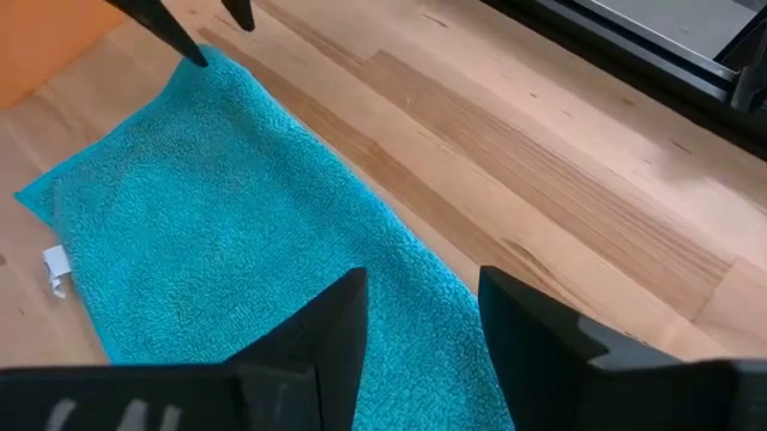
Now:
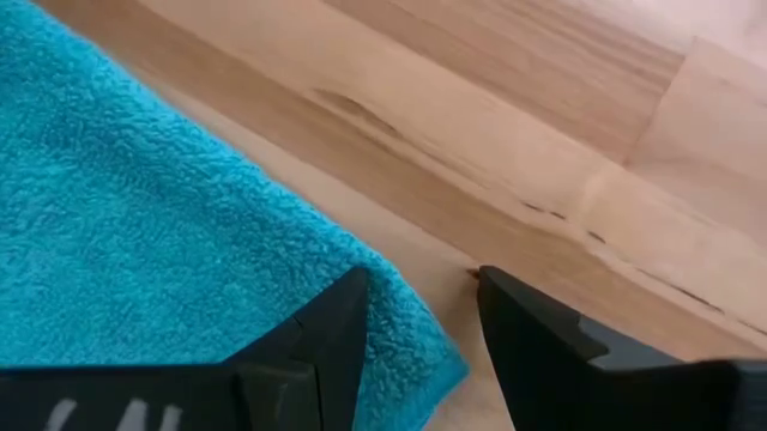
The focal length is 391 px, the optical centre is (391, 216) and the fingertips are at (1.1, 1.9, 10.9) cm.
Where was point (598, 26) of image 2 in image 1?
[676, 237]
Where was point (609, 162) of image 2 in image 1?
[682, 318]
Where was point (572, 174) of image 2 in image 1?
[656, 320]
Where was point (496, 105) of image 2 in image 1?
[611, 269]
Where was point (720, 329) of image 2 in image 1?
out of view
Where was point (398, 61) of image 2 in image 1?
[554, 232]
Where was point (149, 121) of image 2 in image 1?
[412, 247]
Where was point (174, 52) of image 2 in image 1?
[427, 203]
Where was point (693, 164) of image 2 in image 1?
[737, 331]
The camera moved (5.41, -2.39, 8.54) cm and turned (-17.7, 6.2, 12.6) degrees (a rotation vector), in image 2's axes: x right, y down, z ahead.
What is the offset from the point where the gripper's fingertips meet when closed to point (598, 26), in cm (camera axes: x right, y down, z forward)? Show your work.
Match in image 1: (676, 237)
Lens distortion: small
Without the rotation = (676, 237) rotated by (17.7, -6.2, -12.6) degrees = (614, 59)
Shift in y = 59 − 26 = 33 px
Pixels from centre = 59 − 216 = -157 px
Depth = (focal length × move down − pixels from centre × move ahead) ÷ shift = (391 × (-2.39) − (-157) × 8.54) ÷ 33 = (-934.49 − (-1340.78)) ÷ 33 = 406.29 ÷ 33 = 12.3 cm
Right of the camera = (x − centre x) × depth ÷ focal length = (598 − 391) × 12.3 ÷ 391 = 6.5 cm
Down from the camera = (y − centre y) × depth ÷ focal length = (26 − 216) × 12.3 ÷ 391 = -6.0 cm
From the fingertips = (right, down, depth) − fingertips = (6.5, -6.0, 12.3) − (1.1, 1.9, 10.9) = (5.4, -7.9, 1.4) cm
Between the fingers? no
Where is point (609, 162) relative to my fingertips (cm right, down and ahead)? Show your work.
Match in image 1: (682, 318)
Lens distortion: small, but the parallax is too slight for a reliable depth
Depth by eye ≈ 11.4 cm
Right of the camera = (x − centre x) × depth ÷ focal length = (609 − 391) × 11.4 ÷ 391 = 6.4 cm
Down from the camera = (y − centre y) × depth ÷ focal length = (162 − 216) × 11.4 ÷ 391 = -1.6 cm
From the fingertips = (right, down, depth) − fingertips = (6.4, -1.6, 11.4) − (1.1, 1.9, 10.9) = (5.3, -3.5, 0.5) cm
Between the fingers? no
